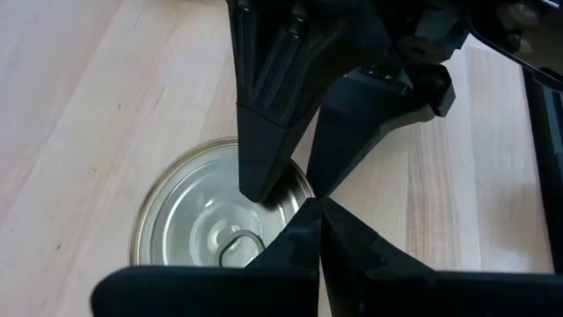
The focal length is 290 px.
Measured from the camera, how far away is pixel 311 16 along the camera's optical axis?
0.084 metres

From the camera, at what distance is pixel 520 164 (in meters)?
0.199

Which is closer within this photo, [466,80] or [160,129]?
[160,129]

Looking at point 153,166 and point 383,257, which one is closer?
point 383,257

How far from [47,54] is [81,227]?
0.133 meters

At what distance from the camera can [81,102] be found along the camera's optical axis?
191mm

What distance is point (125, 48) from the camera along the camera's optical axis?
20.9 centimetres

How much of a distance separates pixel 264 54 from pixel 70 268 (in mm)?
156

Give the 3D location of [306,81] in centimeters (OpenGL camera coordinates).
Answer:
(0.7, 2.6, -9.3)

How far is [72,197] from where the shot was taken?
168mm

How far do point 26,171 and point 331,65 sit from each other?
0.194m

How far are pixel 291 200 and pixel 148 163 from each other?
0.104m

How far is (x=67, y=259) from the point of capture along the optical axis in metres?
0.156

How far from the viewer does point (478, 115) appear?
0.211 meters

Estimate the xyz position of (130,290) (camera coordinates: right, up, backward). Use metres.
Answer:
(-0.019, -0.016, -0.035)

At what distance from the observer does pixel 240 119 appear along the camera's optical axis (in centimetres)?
11.1

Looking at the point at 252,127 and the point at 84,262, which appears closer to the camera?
the point at 252,127

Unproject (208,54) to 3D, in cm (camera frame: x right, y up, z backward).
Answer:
(-5.6, 8.0, -21.3)

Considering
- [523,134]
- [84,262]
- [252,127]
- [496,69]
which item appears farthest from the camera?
[496,69]

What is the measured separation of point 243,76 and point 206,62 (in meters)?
0.119

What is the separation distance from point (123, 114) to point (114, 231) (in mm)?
77

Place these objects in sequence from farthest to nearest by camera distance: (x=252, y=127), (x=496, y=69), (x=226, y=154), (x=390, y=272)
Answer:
(x=496, y=69) > (x=226, y=154) > (x=252, y=127) > (x=390, y=272)

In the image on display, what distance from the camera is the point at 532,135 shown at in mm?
210
